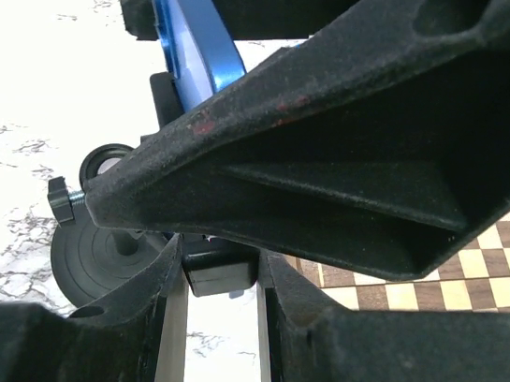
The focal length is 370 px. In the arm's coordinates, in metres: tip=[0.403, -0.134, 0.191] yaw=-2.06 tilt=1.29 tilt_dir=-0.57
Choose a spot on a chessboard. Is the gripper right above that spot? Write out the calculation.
Chessboard: pixel (492, 276)
Spot straight below the gripper: (226, 243)
Error right in the picture ≈ 0.310 m
Error up in the picture ≈ 0.030 m (measured in the arm's xy plane; from this camera angle, the point appears below the landing spot)
Picture right, in the arm's axes = (cos(yaw), sin(yaw)) = (cos(-2.06), sin(-2.06)) = (-0.470, -0.883)
Picture up, in the arm's axes = (-sin(yaw), cos(yaw)) = (0.883, -0.470)
Move = error right * picture right + error up * picture up = 0.310 * (-0.470, -0.883) + 0.030 * (0.883, -0.470) = (-0.119, -0.288) m
New position = tip + move = (0.403, -0.134) + (-0.119, -0.288) = (0.284, -0.422) m
Length of the move = sqrt((-0.119)^2 + (-0.288)^2) = 0.312 m
Lined up (within 0.02 m)? 0.312 >= 0.02, so no
